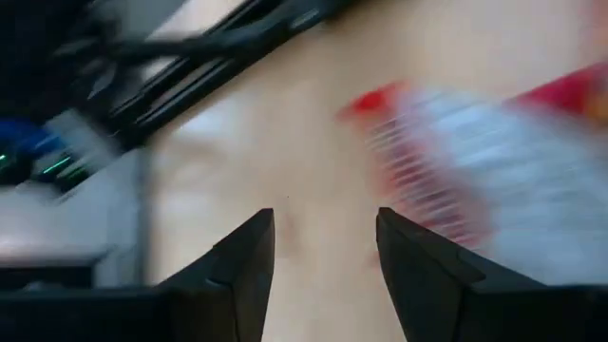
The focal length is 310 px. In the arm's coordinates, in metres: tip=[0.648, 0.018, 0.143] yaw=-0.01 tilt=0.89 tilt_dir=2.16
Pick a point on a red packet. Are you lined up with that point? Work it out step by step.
Red packet: at (443, 161)
Going straight down, the gripper lands at: (430, 252)
Offset right in the image ≈ 0.016 m
Offset up in the image ≈ 0.062 m
Image right, in the arm's axes = (cos(yaw), sin(yaw)) = (cos(-0.01), sin(-0.01)) = (1.000, -0.010)
Image up, in the arm's axes = (-sin(yaw), cos(yaw)) = (0.010, 1.000)
Move = offset right * image right + offset up * image up = 0.016 * (1.000, -0.010) + 0.062 * (0.010, 1.000) = (0.017, 0.062) m
Target = tip + move = (0.648, 0.018) + (0.017, 0.062) = (0.665, 0.080) m
Distance to move = sqrt(0.017^2 + 0.062^2) = 0.064 m
Lined up (within 0.02 m)? 0.064 >= 0.02, so no
